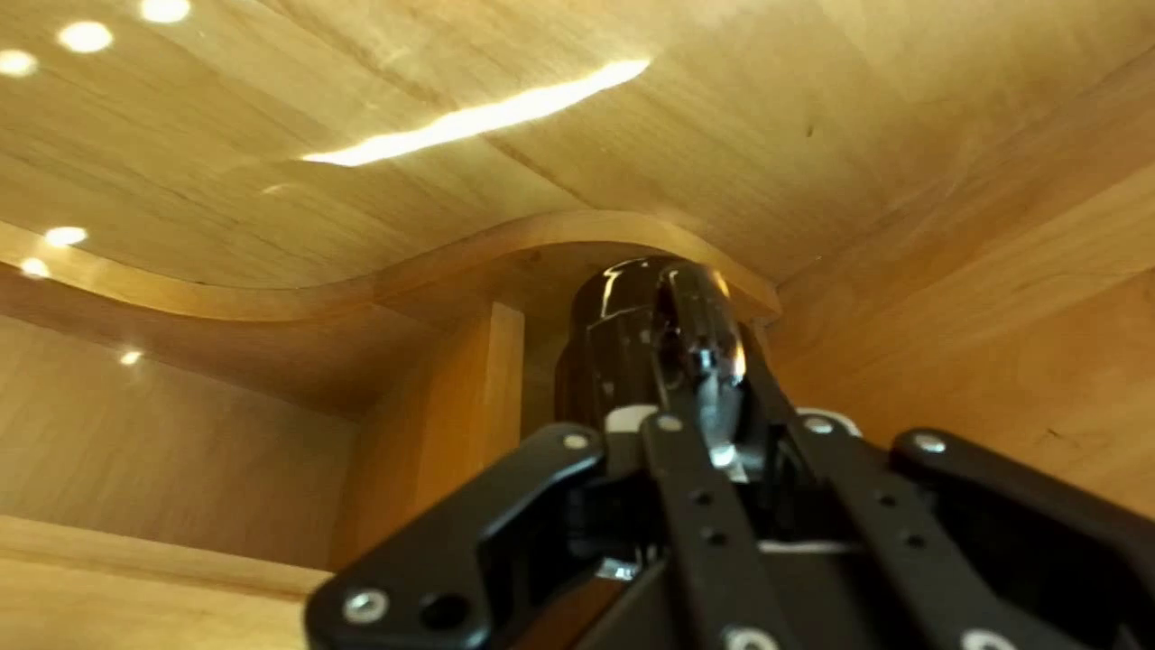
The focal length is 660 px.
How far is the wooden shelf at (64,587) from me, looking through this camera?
13.8 centimetres.
